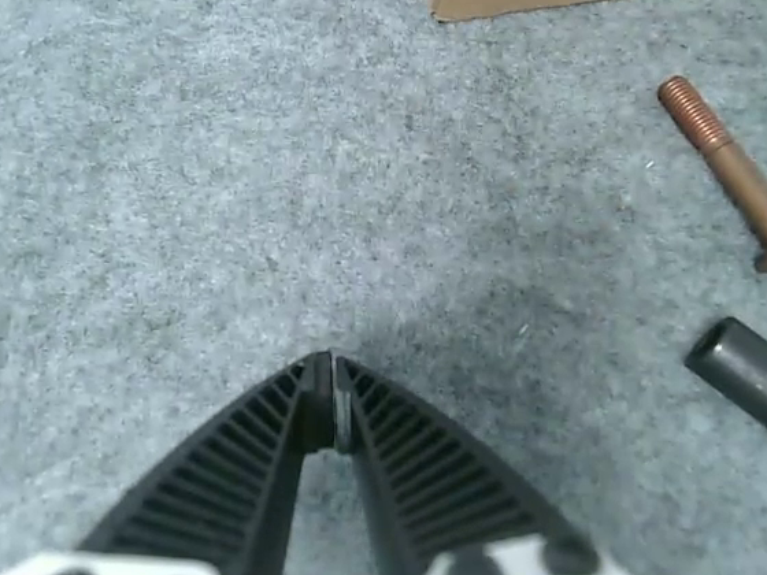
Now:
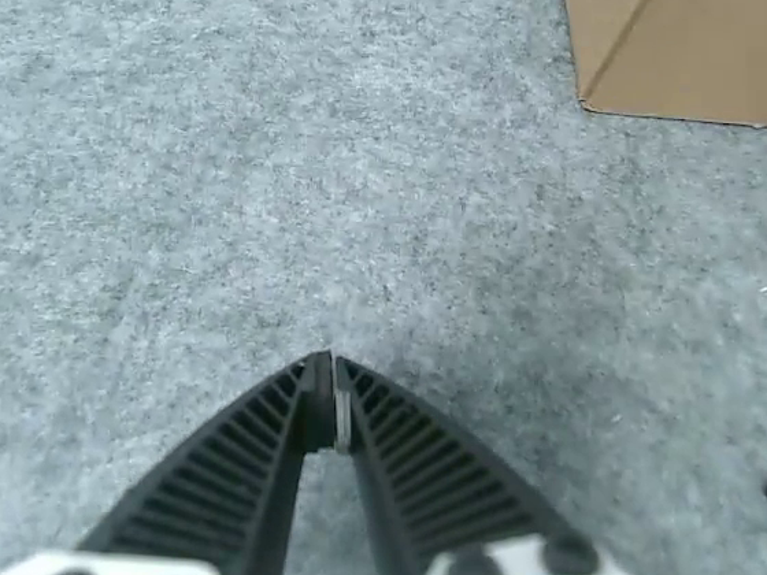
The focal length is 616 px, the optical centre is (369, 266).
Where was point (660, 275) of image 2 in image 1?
[544, 176]
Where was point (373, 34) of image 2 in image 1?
[210, 5]
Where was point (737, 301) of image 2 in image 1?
[625, 183]
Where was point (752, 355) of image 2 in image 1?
[650, 232]
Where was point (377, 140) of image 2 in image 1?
[233, 112]
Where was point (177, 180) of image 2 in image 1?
[34, 204]
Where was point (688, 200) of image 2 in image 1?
[560, 94]
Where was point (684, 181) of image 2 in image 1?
[553, 76]
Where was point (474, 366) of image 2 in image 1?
[374, 314]
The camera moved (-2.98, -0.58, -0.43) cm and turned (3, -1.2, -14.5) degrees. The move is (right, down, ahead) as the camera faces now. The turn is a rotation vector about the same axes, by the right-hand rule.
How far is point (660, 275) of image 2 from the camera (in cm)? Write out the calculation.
Match in image 1: (544, 176)
Lens distortion: small
Without the rotation = (544, 176) rotated by (-3, 1.2, 14.5) degrees = (570, 256)
Parallax in x = 570 - 660 = -90 px
Pixels from centre = 570 - 369 = 201 px
Depth = (focal length · move right - pixels from centre · move ahead) / parallax = (616 · (-2.98) - 201 · (-0.43)) / (-90) = (-1835.68 - (-86.43)) / (-90) = -1749.25 / (-90) = 19.4 cm
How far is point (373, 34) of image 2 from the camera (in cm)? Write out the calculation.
Match in image 1: (210, 5)
Lens distortion: small
Without the rotation = (210, 5) rotated by (-3, 1.2, 14.5) degrees = (291, 14)
Parallax in x = 291 - 373 = -82 px
Pixels from centre = 291 - 369 = -78 px
Depth = (focal length · move right - pixels from centre · move ahead) / parallax = (616 · (-2.98) - (-78) · (-0.43)) / (-82) = (-1835.68 - 33.54) / (-82) = -1869.22 / (-82) = 22.8 cm
